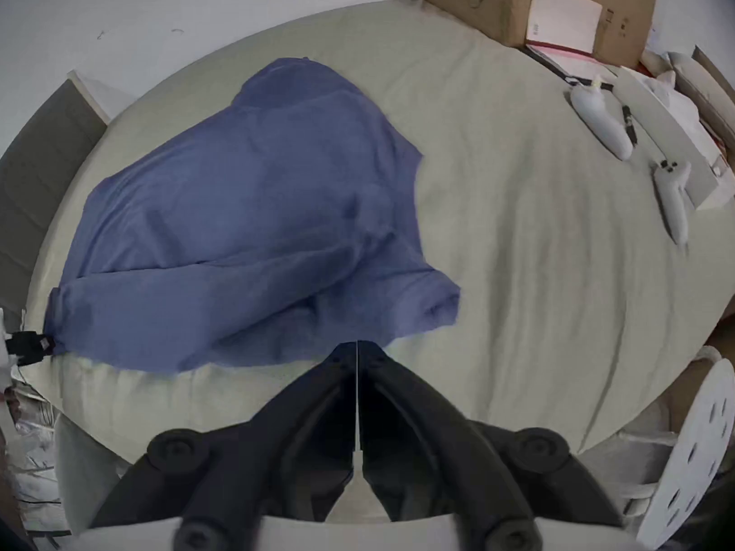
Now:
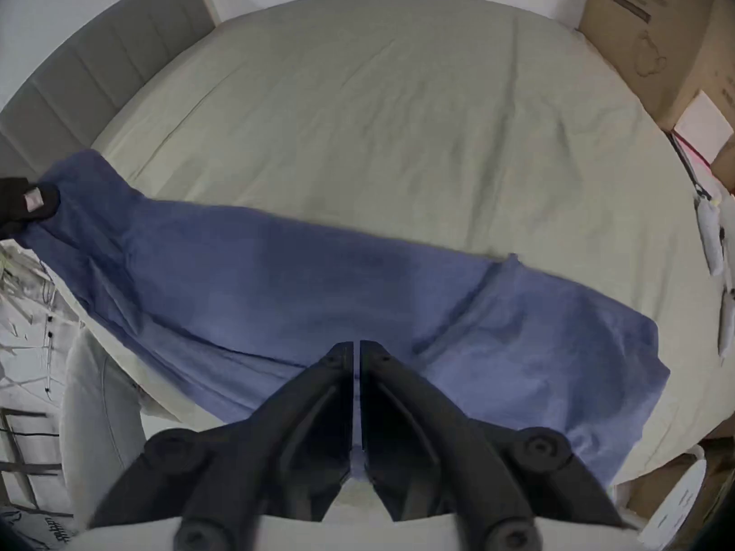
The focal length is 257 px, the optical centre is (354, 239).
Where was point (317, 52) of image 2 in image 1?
[169, 130]
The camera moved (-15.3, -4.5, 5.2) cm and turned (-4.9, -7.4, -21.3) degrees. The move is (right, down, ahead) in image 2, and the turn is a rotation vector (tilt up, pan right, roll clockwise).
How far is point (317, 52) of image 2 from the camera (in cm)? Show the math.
Match in image 1: (169, 130)
Lens distortion: too large to triangulate
Depth by eye ≈ 37.8 cm
